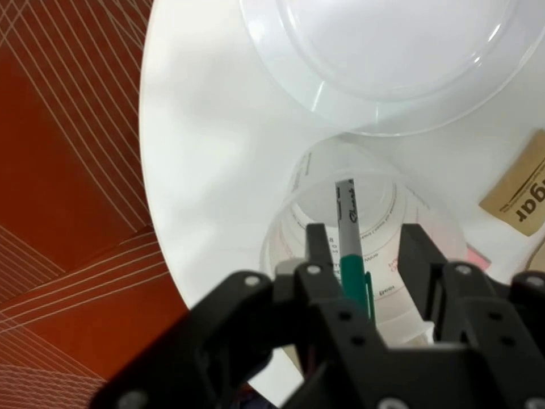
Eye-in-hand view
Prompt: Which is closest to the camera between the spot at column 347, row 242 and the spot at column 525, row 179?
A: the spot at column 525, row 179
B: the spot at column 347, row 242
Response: B

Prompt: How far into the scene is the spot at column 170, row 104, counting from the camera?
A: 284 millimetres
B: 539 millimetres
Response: A

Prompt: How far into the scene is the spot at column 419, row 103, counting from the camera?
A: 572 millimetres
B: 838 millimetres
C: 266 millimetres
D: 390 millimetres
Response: C

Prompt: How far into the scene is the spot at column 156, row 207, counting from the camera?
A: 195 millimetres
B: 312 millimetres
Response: B

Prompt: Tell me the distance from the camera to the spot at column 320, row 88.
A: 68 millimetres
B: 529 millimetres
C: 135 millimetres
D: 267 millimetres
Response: D

